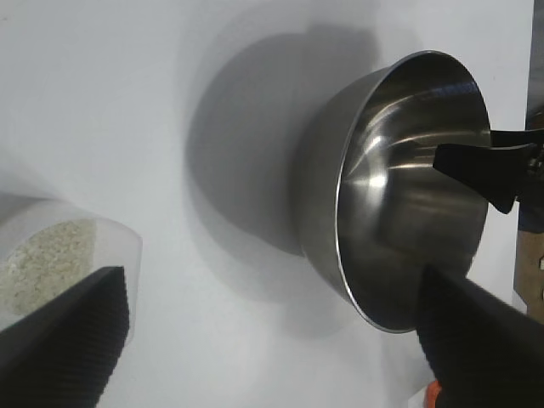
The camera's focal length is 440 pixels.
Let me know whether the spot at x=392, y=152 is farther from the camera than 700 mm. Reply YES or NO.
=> NO
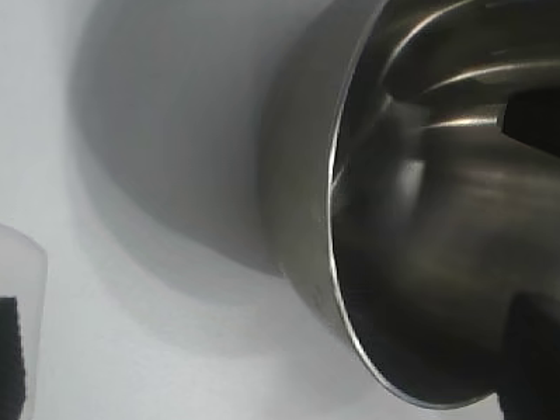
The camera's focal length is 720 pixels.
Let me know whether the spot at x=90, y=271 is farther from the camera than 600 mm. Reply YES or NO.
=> NO
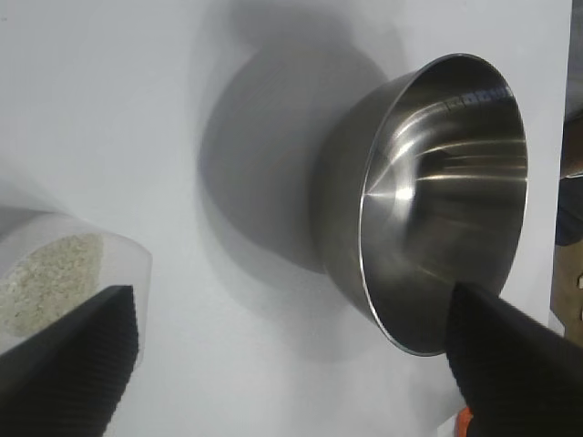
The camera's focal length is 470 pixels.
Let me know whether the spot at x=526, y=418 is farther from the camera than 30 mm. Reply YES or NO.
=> YES
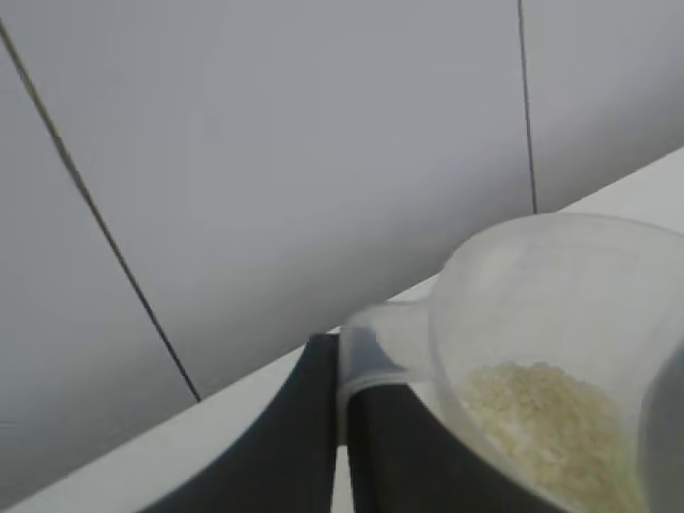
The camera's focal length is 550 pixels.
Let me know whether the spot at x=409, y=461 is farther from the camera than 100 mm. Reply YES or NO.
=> NO
